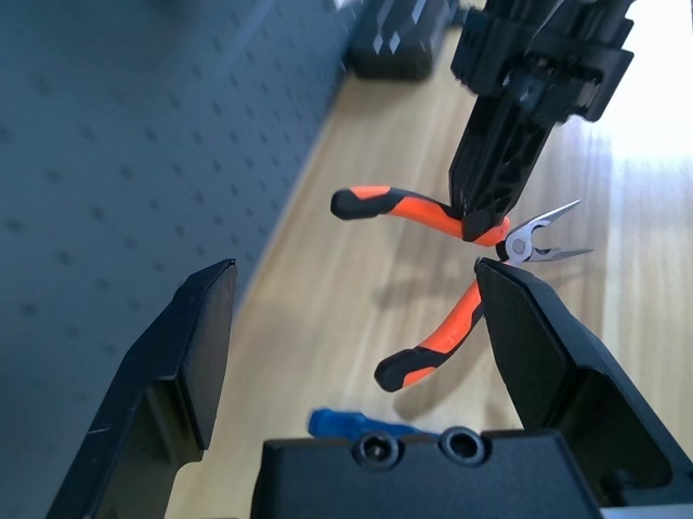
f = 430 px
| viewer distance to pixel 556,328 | 0.09 meters |
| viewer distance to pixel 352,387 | 0.28 meters |
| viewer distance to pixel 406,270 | 0.31 meters |
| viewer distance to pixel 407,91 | 0.42 meters |
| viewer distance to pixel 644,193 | 0.30 meters |
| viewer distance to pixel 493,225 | 0.23 meters |
